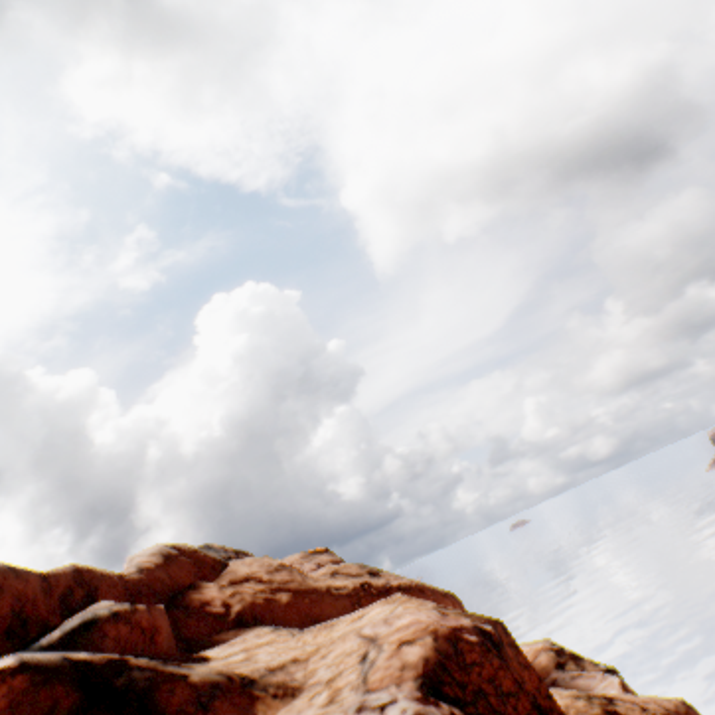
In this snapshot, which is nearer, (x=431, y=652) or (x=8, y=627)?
(x=431, y=652)

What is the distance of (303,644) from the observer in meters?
25.6

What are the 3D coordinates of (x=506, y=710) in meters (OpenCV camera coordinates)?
(4.31, 10.43, 20.28)

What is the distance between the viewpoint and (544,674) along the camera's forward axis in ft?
151

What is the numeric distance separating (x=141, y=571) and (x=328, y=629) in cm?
1054

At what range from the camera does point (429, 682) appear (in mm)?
20367

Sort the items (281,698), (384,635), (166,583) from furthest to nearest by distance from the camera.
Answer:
1. (166,583)
2. (384,635)
3. (281,698)

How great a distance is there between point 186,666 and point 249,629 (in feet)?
30.4

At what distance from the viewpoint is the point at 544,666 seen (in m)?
46.8

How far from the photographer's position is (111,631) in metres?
23.0

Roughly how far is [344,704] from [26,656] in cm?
932

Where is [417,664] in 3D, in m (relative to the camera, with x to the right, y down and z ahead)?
(1.75, 9.50, 20.89)

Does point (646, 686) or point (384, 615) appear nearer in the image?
point (384, 615)

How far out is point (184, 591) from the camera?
32.6 meters

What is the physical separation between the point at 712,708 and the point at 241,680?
213ft

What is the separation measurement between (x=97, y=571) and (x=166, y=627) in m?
4.86

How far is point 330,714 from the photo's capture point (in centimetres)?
1976

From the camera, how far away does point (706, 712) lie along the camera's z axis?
6799 cm

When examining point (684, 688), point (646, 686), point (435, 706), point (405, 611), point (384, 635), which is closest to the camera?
point (435, 706)

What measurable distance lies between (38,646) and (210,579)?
1426 cm

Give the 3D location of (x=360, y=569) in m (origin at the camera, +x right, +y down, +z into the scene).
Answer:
(-0.04, 13.49, 42.01)

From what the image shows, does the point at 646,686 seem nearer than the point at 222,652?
No

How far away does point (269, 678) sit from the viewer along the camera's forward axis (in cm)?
2215
